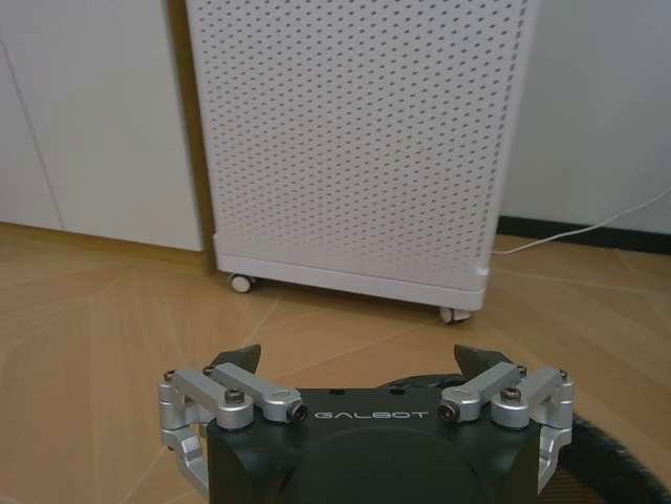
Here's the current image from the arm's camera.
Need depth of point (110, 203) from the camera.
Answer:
95.4cm.
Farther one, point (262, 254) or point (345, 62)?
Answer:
Point (262, 254).
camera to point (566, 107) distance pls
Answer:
103.6cm.
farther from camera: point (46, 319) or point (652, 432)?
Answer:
Point (46, 319).
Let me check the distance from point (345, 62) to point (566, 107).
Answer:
69.0cm.
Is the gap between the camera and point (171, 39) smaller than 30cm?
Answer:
No.
